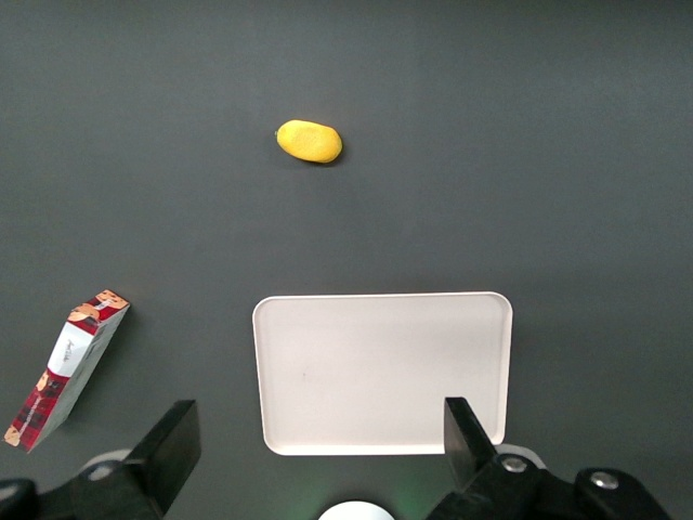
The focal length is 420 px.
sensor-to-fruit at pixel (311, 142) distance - 53.5 centimetres
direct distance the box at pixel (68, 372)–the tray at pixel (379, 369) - 43.0 centimetres
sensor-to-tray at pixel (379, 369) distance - 63.5 centimetres
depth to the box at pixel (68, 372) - 56.1 centimetres
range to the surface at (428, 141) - 56.0 centimetres
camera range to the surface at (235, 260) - 60.3 centimetres
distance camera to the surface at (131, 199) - 58.7 centimetres
